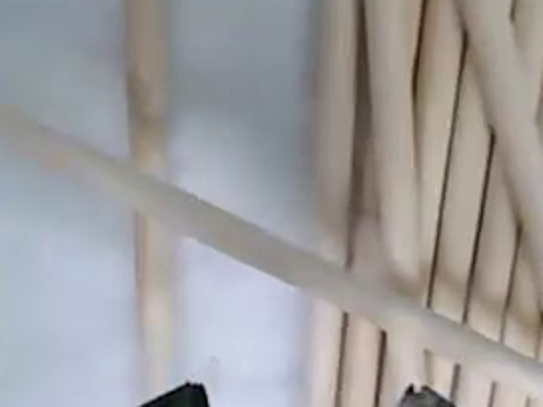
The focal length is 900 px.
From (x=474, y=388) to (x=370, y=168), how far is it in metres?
0.048

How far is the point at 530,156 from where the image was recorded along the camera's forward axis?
0.497 feet

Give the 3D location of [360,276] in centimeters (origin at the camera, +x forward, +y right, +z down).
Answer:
(15.9, 1.5, 1.3)

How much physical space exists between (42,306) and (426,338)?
6.9cm

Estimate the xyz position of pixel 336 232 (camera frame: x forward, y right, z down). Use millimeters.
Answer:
(156, 11, 5)

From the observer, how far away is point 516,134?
149 mm

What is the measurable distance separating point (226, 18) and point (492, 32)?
0.133 feet

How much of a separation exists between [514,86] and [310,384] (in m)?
0.065

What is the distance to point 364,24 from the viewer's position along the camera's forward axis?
144mm

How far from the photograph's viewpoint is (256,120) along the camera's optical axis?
150 millimetres

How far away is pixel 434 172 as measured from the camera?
0.501 feet

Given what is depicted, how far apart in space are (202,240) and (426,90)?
44 mm

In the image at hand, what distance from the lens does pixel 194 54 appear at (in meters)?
0.145

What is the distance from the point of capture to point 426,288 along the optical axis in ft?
0.532

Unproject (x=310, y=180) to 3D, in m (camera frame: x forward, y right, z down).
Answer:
(0.155, 0.007, -0.004)

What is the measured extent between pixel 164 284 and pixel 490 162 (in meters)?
0.059

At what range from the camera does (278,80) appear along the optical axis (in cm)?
14.8

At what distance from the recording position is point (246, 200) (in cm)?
15.4
